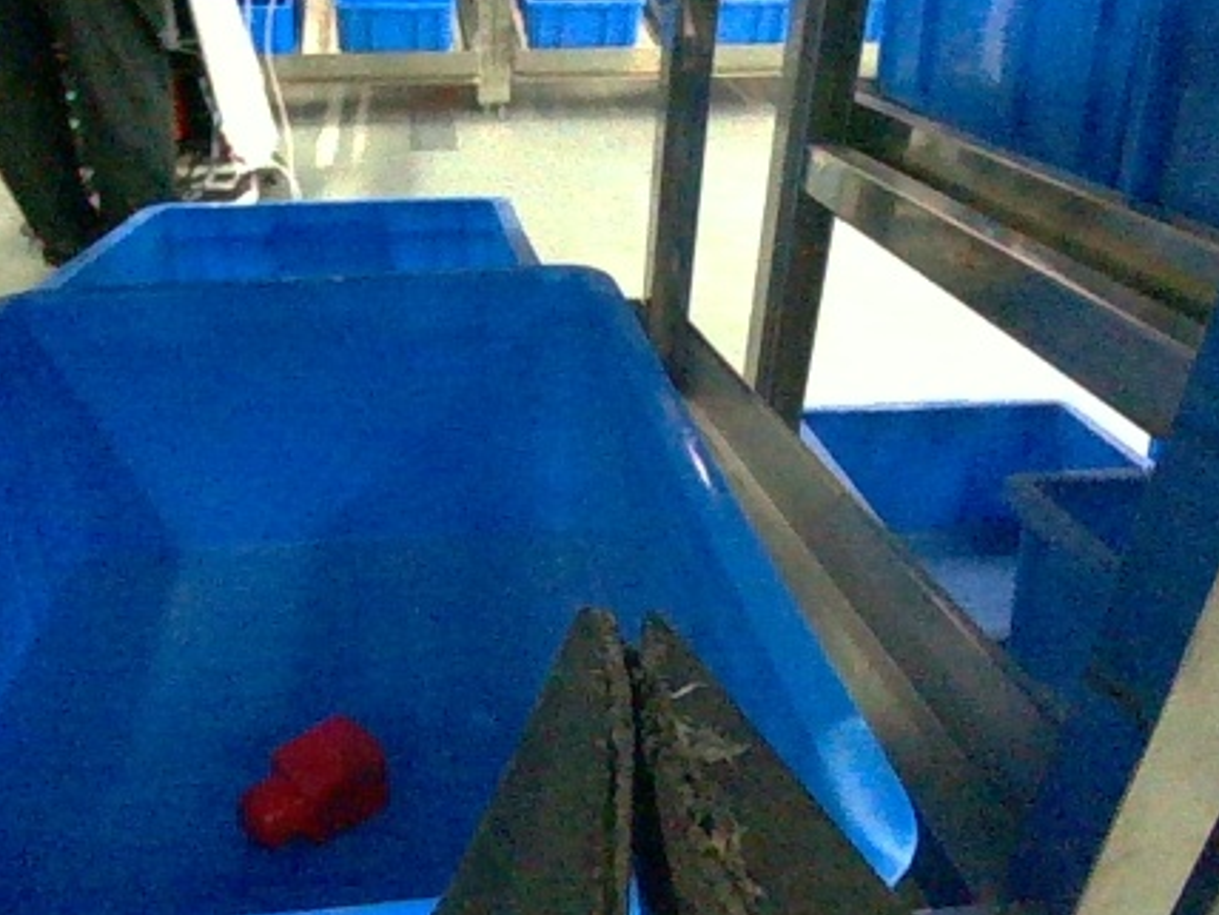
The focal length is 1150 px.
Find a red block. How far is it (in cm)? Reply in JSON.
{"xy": [320, 779], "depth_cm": 47.1}
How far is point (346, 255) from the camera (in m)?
1.095
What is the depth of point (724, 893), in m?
0.072
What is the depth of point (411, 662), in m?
0.583
